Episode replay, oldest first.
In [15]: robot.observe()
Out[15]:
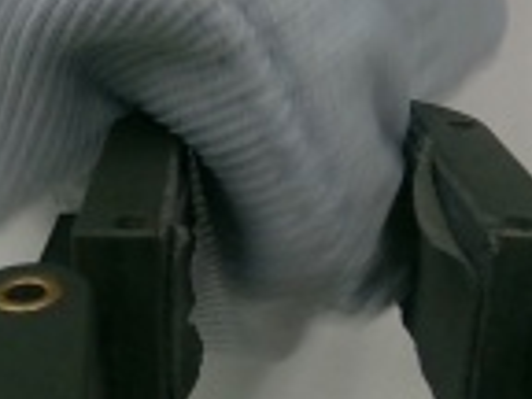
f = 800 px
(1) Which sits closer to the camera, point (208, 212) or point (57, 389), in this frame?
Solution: point (57, 389)
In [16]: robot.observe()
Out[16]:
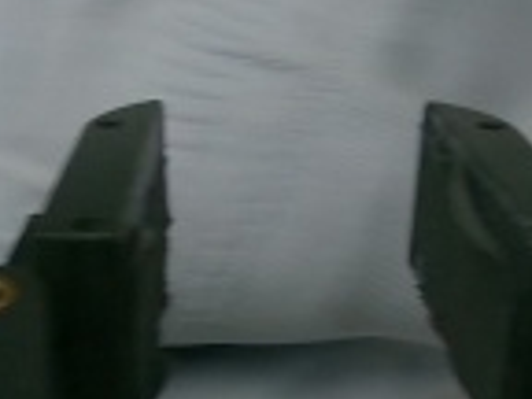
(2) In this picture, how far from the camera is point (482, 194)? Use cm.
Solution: 8.9 centimetres
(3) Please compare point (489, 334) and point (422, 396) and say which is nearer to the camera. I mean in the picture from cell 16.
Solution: point (489, 334)
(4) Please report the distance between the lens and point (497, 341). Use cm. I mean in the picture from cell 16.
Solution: 8.2 centimetres
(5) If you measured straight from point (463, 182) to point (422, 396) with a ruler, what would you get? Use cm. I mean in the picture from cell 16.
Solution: 7.5 centimetres
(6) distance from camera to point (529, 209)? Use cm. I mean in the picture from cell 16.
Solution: 8.2 centimetres
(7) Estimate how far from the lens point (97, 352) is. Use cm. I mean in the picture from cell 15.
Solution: 7.4 centimetres
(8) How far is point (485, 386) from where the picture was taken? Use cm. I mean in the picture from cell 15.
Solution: 8.4 centimetres
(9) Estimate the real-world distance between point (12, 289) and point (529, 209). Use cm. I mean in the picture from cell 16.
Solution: 5.1 centimetres
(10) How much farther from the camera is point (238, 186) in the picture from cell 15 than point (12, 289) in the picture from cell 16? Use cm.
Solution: 2.4 centimetres
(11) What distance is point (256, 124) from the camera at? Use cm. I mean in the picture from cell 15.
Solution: 9.4 centimetres
